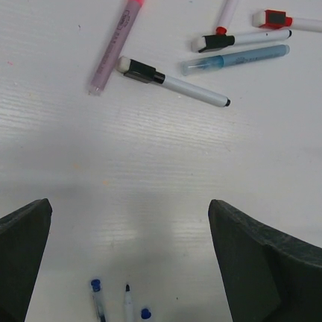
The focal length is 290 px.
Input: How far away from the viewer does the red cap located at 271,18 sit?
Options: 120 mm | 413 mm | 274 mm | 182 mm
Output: 274 mm
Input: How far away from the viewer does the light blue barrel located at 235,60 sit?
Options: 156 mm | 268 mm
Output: 268 mm
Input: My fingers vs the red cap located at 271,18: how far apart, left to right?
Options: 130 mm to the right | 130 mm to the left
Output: 130 mm to the right
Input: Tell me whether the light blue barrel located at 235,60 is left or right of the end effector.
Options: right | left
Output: right
